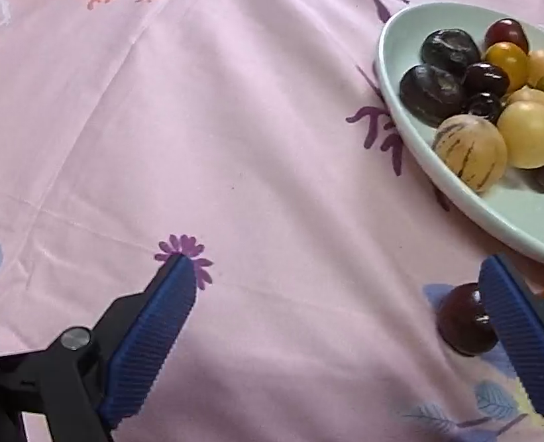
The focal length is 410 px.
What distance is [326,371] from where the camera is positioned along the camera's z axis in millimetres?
156

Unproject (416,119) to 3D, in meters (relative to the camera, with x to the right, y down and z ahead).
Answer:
(0.086, -0.060, 0.228)

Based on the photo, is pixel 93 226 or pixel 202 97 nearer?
pixel 93 226

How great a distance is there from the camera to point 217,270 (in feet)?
0.57

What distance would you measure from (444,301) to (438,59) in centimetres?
17.2

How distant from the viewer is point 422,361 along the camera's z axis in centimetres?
15.9

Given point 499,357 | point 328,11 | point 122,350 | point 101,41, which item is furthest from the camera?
point 328,11

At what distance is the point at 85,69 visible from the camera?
23.0 centimetres

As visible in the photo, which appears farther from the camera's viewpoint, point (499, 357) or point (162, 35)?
point (162, 35)

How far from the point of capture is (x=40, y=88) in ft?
0.71

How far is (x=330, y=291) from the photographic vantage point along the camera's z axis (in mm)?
175

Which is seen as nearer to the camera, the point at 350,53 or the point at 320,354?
the point at 320,354

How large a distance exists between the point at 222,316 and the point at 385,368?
0.229 feet

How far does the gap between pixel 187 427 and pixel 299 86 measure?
0.20m

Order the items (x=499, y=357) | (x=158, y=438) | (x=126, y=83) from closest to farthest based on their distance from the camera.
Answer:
(x=158, y=438)
(x=499, y=357)
(x=126, y=83)

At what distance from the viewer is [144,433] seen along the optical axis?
13.5 centimetres

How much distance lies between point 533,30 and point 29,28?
430 millimetres

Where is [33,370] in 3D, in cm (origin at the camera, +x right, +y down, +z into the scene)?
(-5.4, 3.6, 7.6)

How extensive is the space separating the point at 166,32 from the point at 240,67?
0.07m

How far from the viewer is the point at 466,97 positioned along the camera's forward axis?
0.725 feet

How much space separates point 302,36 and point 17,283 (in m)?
0.24

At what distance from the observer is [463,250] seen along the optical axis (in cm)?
19.1

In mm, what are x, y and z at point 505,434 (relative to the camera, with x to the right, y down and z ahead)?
(94, 99, 139)
